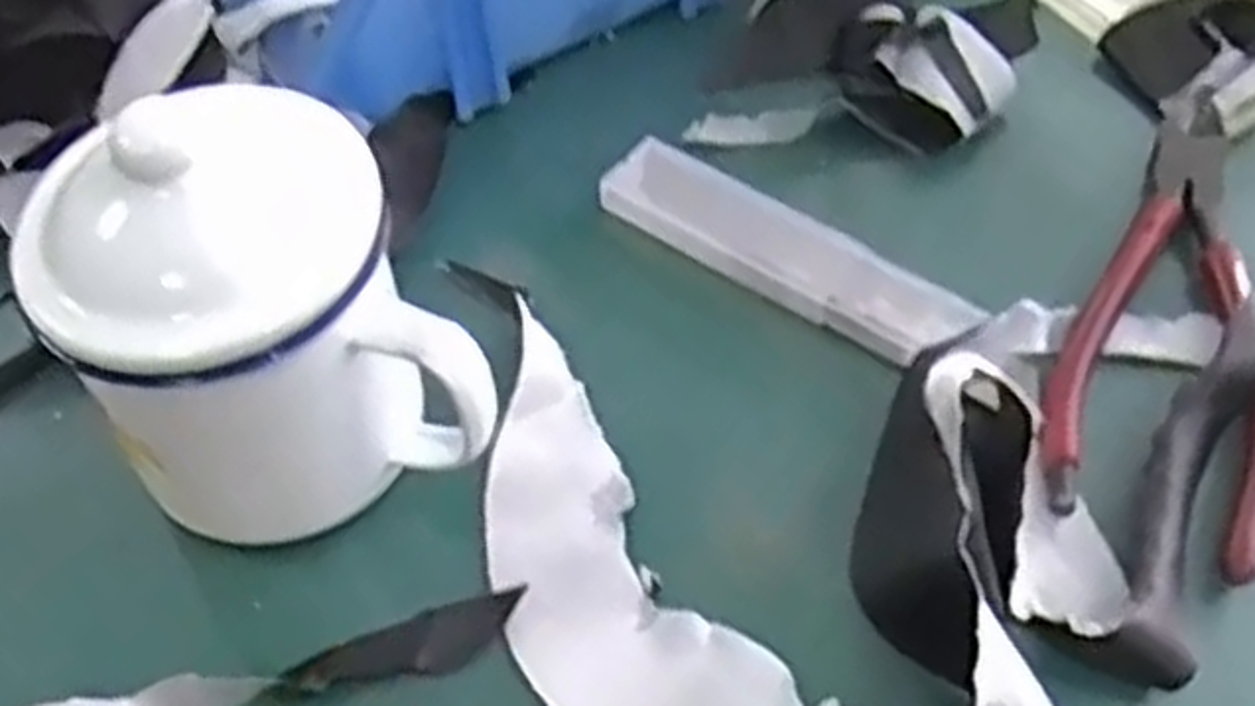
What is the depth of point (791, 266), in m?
0.394
